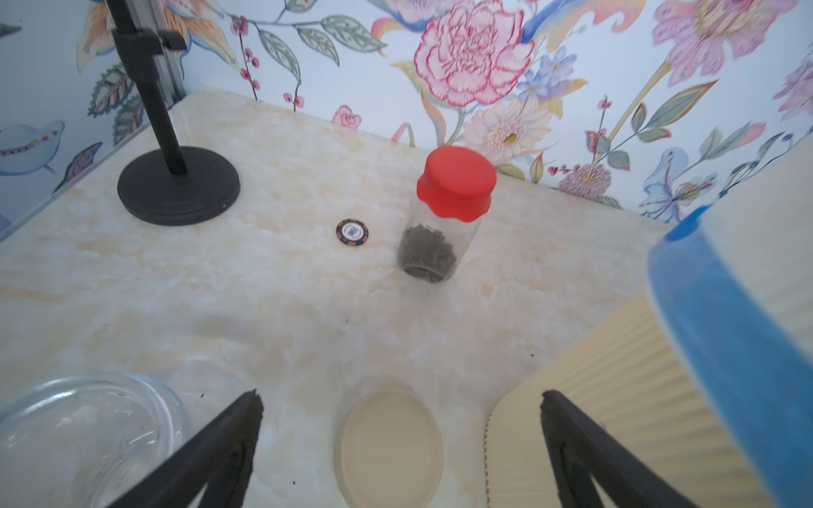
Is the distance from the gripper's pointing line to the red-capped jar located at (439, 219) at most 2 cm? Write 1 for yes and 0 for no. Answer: 0
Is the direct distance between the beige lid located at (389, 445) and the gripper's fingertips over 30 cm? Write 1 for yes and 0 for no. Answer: 0
